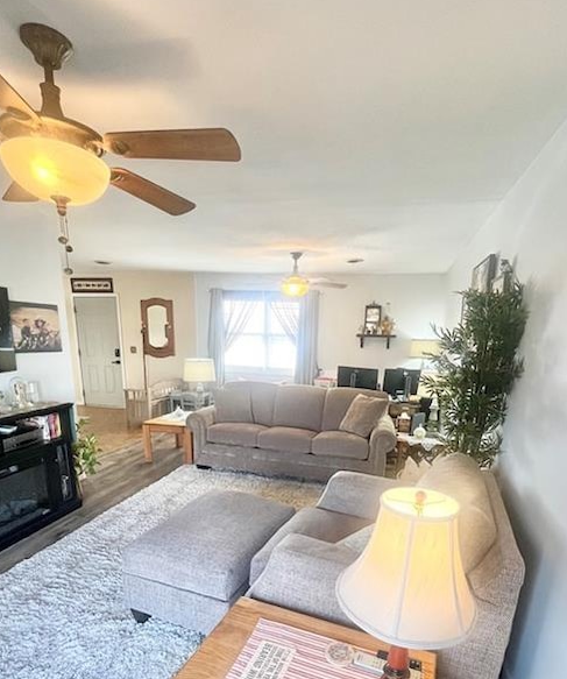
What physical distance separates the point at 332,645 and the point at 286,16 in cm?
185

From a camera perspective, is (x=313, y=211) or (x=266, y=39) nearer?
(x=266, y=39)

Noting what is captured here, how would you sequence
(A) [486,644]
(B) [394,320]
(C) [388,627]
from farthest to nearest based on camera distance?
(B) [394,320], (A) [486,644], (C) [388,627]

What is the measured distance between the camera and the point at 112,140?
56.4 inches

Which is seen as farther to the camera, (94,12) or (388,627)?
(94,12)

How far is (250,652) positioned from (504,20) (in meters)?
1.97

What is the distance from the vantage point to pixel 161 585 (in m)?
1.64

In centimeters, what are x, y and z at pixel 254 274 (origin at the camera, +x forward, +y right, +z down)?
(647, -48, -105)

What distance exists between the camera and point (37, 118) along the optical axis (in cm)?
131

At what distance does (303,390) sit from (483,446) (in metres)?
2.33

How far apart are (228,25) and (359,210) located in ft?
6.03

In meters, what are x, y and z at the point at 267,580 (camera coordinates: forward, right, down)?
(1.28, -0.06, 0.90)

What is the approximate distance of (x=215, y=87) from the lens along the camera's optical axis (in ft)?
4.99

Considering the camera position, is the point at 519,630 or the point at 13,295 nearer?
the point at 519,630

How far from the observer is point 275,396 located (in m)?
4.23

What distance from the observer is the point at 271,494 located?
3318 millimetres

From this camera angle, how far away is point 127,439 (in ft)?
16.1

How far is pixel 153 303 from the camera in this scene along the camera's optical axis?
6543 millimetres

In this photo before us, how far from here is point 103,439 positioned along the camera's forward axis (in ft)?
15.9

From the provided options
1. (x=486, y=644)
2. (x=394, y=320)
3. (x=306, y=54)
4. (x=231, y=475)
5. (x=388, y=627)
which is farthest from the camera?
(x=394, y=320)

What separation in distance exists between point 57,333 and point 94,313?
3476 mm

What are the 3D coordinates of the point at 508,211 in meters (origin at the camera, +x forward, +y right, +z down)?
(2.41, 1.42, -0.78)

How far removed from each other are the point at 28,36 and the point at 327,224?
7.58 feet
